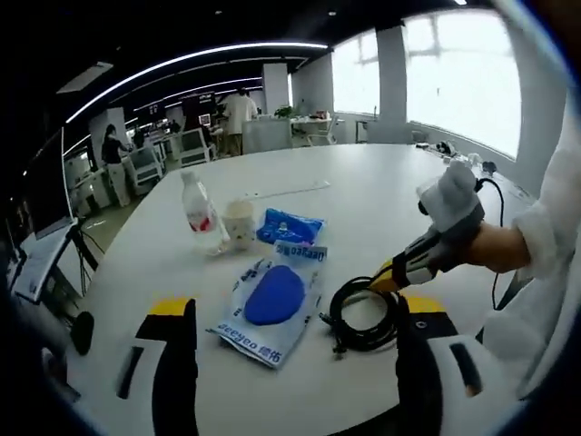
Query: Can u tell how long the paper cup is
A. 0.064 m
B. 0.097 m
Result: B.
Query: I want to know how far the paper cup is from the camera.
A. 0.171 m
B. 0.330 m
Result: B.
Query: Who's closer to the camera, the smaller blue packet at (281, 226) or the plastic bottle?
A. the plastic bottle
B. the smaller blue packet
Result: A.
